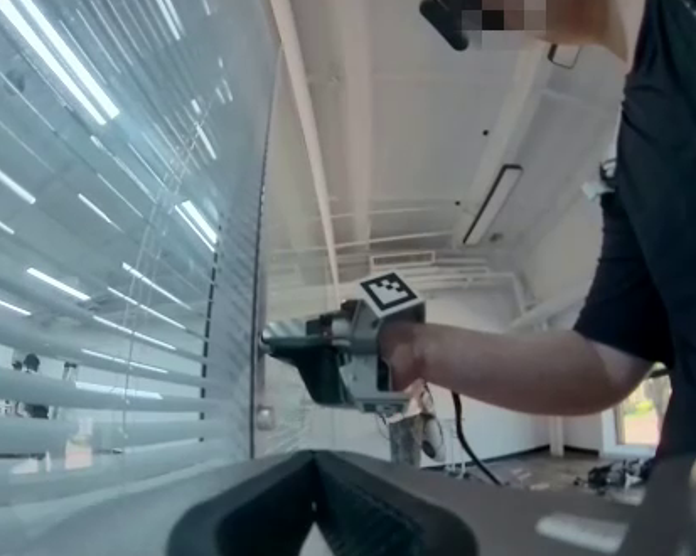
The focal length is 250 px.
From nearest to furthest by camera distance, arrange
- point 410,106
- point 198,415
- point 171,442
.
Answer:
point 171,442, point 198,415, point 410,106

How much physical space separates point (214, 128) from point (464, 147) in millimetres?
3007

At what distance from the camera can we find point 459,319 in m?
3.800

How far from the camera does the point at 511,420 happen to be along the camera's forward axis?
3114 mm

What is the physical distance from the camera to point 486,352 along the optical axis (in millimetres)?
247

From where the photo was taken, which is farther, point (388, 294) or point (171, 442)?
point (388, 294)

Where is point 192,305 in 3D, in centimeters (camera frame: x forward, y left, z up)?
(20.6, 14.2, -2.2)

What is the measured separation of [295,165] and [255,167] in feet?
1.811

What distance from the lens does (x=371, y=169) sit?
113.47 inches

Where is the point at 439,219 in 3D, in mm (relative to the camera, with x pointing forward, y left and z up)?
(3666, -1298, 842)

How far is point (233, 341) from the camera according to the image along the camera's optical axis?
0.261 meters

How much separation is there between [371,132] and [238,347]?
106.69 inches

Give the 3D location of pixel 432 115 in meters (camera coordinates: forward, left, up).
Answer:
(2.320, -0.839, 1.570)

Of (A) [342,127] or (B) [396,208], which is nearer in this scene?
(A) [342,127]

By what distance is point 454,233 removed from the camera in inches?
150.08

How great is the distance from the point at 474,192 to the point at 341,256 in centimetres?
208.8

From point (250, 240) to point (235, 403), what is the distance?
22.9 cm

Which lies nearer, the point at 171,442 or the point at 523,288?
the point at 171,442

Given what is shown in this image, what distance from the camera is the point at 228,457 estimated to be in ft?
0.636

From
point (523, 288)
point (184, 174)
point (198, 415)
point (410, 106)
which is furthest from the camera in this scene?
point (523, 288)

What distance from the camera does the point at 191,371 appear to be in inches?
7.29

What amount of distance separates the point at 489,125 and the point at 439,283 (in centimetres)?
217.0

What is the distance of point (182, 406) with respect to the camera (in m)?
0.159
